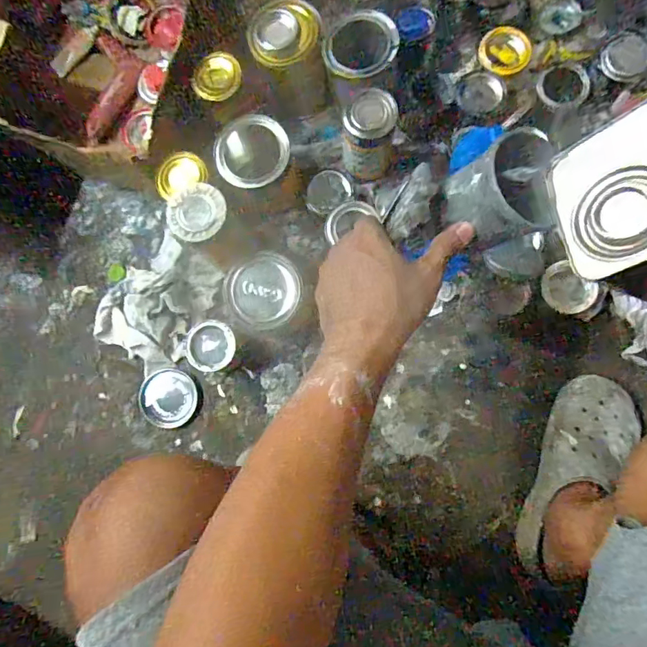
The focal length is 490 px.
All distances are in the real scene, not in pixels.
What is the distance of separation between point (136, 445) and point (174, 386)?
4.60 inches

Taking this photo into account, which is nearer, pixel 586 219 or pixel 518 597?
pixel 586 219

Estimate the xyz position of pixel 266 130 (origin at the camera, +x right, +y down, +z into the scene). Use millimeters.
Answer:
(-78, -265, 680)

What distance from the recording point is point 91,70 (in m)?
0.831

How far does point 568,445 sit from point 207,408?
20.64 inches

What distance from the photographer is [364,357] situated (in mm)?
327

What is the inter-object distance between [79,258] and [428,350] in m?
0.591

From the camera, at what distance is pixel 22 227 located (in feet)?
2.593

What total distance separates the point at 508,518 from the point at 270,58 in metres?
0.728

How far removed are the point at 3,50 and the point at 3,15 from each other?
55mm

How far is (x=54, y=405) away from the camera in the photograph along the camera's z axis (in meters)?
0.799

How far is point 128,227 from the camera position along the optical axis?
0.826 m

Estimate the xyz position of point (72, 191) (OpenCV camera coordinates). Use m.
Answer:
(-0.419, -0.220, 0.824)

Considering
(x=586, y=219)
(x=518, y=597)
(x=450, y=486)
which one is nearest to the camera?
(x=586, y=219)

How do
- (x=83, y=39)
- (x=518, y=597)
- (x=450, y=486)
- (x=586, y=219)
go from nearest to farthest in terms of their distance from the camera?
(x=586, y=219)
(x=518, y=597)
(x=450, y=486)
(x=83, y=39)

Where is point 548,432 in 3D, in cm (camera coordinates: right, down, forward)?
(31.9, 15.5, 70.2)

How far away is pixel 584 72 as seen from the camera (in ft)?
2.300

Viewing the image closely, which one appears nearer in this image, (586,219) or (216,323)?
(586,219)

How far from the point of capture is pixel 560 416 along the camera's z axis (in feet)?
2.264

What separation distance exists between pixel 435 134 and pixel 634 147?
45.9 centimetres

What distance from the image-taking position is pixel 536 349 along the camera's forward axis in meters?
0.717

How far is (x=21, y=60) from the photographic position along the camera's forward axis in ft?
2.499
